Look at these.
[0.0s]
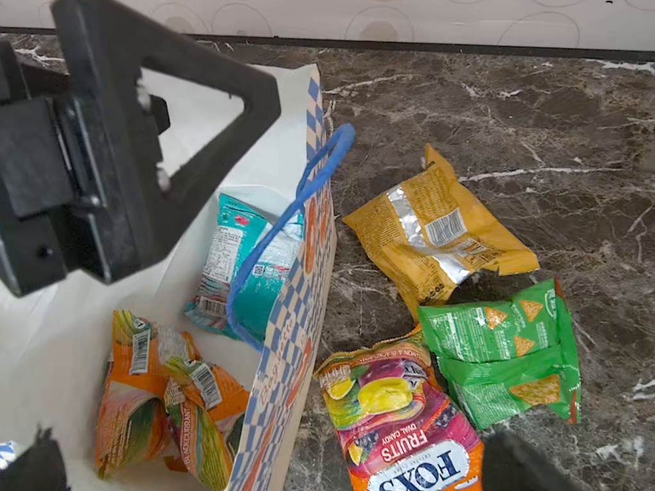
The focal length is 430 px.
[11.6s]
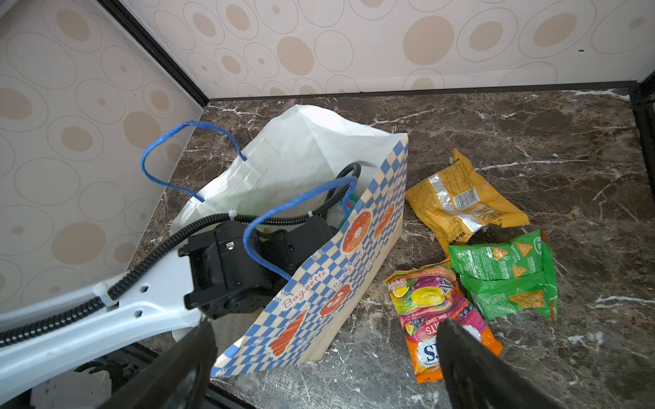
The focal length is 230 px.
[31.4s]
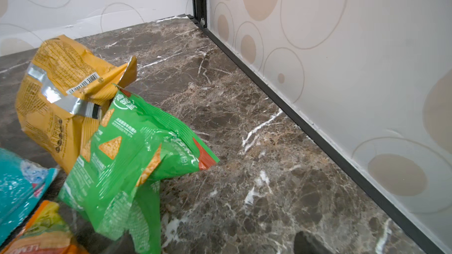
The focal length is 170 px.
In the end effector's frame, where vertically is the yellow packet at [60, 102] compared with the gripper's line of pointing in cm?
4.6 cm up
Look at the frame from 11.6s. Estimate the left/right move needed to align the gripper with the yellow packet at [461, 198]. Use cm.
24.5 cm right
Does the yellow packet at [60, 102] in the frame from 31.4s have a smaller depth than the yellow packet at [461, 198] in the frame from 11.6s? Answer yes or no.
yes
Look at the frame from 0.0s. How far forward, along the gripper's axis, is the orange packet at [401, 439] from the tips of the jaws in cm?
21.2 cm
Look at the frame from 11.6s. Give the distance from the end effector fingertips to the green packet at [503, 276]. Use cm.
37.1 cm
